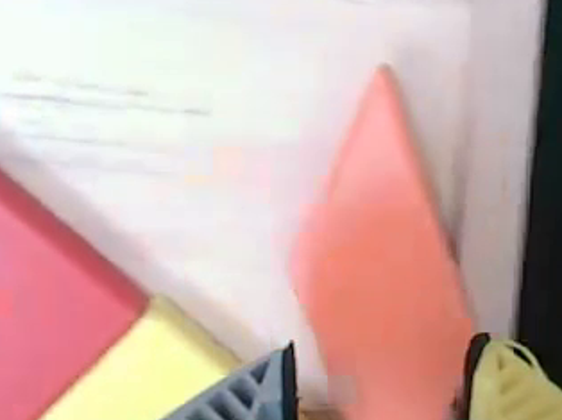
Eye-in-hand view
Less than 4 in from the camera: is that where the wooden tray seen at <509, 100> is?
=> No.
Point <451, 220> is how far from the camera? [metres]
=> 0.135 m.
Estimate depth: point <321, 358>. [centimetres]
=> 14.0 cm.
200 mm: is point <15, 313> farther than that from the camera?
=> No.
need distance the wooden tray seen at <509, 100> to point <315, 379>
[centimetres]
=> 5.9 cm.
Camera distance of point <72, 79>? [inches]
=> 5.0 in.
